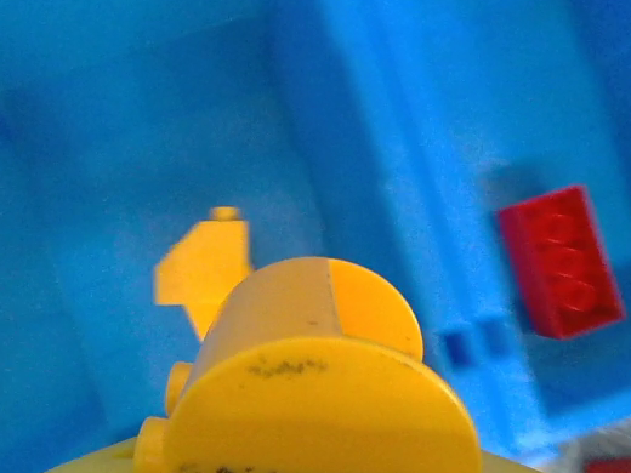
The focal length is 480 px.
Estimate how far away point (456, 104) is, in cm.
23.1
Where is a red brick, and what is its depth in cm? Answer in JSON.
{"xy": [560, 261], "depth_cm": 21.3}
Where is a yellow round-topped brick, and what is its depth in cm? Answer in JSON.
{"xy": [312, 392], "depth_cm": 5.2}
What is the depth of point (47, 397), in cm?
18.2
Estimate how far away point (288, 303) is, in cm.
6.4
